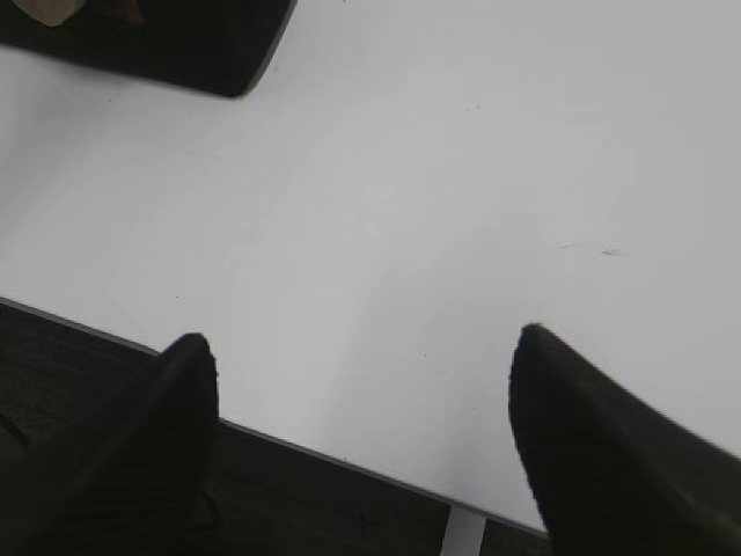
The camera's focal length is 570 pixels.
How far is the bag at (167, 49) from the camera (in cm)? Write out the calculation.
Real size ≈ 19.3 cm
Edges: (19, 49), (276, 49)
Size in pixels = 276 − 19 = 257 px
Depth = focal length × real size / size in pixels = 570 × 19.3 / 257 = 42.8 cm
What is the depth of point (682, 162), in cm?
41.0
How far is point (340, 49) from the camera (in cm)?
45.4
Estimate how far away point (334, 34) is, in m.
0.462
